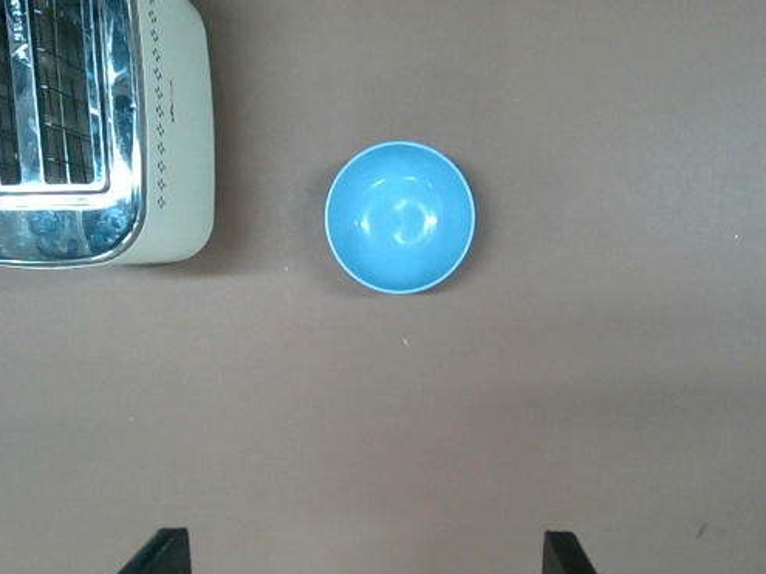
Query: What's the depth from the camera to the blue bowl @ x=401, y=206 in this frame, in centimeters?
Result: The camera is 57.3 centimeters from the blue bowl @ x=401, y=206.
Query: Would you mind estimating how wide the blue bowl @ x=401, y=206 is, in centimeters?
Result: Looks like 13.8 centimeters.
